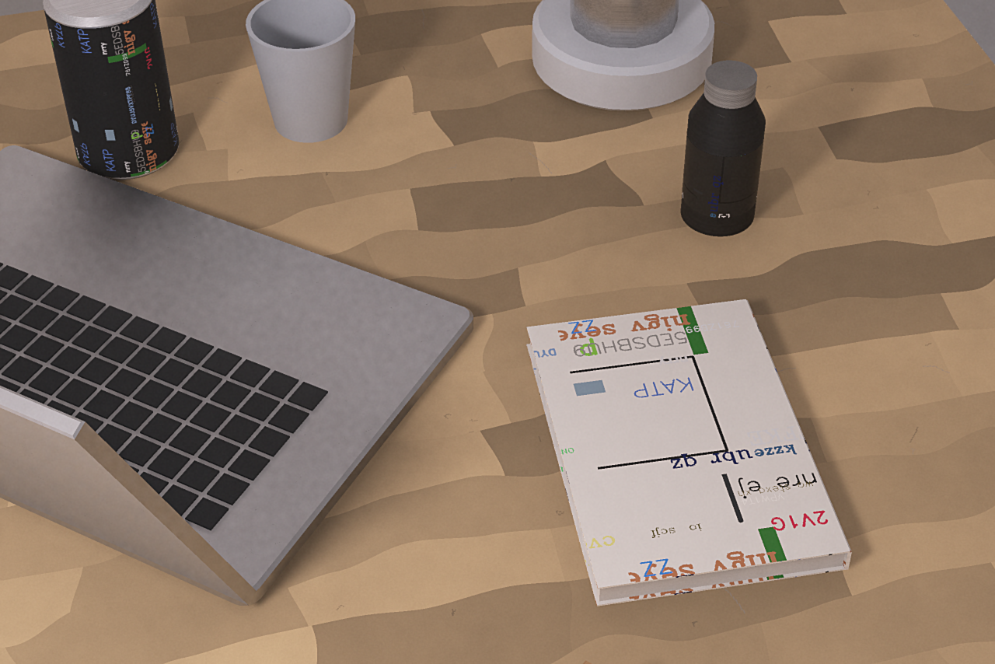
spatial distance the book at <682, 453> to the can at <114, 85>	42 centimetres
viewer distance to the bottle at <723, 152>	102 centimetres
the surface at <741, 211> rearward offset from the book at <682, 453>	14 centimetres
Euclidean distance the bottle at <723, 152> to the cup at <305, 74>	27 centimetres
